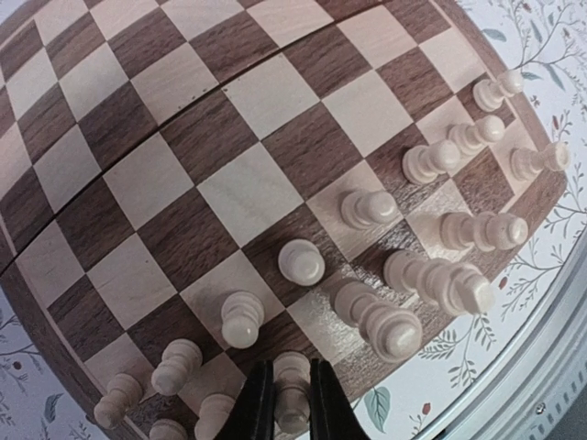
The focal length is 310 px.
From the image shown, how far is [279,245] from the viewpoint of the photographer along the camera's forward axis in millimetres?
119

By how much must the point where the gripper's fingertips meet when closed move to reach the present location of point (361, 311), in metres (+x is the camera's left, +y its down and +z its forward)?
(-0.024, -0.020, 0.007)

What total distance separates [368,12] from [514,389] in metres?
0.248

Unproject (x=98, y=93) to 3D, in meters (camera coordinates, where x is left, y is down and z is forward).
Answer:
(0.086, -0.054, 0.114)

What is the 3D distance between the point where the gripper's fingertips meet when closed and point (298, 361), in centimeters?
2.1

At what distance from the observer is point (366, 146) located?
4.87 inches

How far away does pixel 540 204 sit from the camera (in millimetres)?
133

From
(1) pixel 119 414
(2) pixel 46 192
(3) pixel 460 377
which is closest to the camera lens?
(1) pixel 119 414

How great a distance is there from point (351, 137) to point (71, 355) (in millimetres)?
158

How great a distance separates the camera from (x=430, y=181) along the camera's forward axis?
11.9 centimetres

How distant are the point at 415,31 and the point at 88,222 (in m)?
0.175

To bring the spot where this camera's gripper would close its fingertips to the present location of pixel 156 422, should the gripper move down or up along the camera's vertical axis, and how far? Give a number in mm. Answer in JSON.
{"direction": "down", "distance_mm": 40}

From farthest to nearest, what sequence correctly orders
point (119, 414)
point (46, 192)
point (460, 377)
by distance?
point (460, 377) → point (46, 192) → point (119, 414)

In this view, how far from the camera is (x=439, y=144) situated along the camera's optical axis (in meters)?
0.100

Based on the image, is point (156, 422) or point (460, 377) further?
point (460, 377)

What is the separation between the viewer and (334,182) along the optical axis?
0.122 metres

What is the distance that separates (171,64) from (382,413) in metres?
0.205

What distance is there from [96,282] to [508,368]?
0.239 metres

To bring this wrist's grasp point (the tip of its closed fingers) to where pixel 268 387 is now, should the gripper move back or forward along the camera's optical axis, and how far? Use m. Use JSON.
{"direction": "back", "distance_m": 0.020}

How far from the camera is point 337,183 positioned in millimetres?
122

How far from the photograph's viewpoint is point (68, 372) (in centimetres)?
10.7

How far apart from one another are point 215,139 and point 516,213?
0.148 meters

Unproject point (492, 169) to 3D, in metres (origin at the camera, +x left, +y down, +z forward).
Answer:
(-0.098, -0.023, 0.130)

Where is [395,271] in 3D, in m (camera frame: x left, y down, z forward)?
(-0.040, 0.021, 0.114)

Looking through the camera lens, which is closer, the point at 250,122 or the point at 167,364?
the point at 167,364

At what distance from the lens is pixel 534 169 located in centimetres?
12.0

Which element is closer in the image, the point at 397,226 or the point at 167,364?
the point at 167,364
